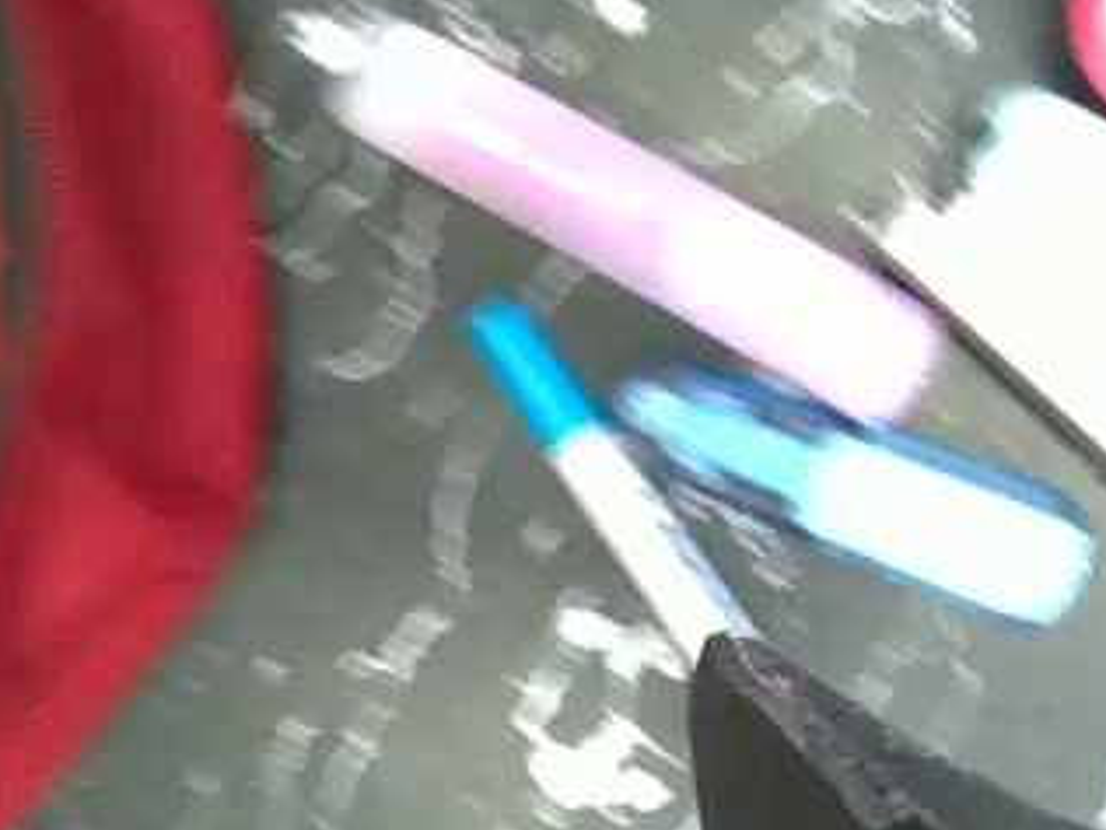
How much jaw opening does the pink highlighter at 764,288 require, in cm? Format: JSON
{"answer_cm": 2.3}
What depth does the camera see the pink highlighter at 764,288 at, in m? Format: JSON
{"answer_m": 0.267}
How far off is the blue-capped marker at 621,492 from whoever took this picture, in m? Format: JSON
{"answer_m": 0.287}
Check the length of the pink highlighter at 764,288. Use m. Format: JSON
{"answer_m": 0.129}
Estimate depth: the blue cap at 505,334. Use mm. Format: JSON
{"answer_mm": 288}
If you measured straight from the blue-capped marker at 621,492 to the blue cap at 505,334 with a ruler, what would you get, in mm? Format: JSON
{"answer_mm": 37}
